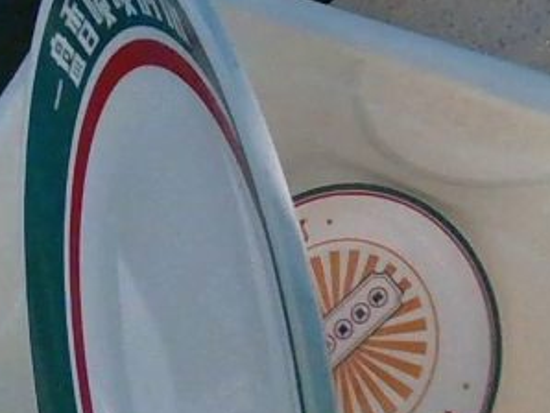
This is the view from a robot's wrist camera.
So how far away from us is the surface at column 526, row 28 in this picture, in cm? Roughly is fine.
About 39 centimeters from the camera.
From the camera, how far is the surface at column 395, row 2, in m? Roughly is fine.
Somewhere near 0.44 meters.
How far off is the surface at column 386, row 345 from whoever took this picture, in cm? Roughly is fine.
It's 38 centimeters away.
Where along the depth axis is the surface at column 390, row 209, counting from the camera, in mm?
Approximately 402 millimeters.
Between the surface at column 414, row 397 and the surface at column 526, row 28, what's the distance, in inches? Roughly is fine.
They're about 8 inches apart.
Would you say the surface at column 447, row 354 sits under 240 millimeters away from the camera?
No
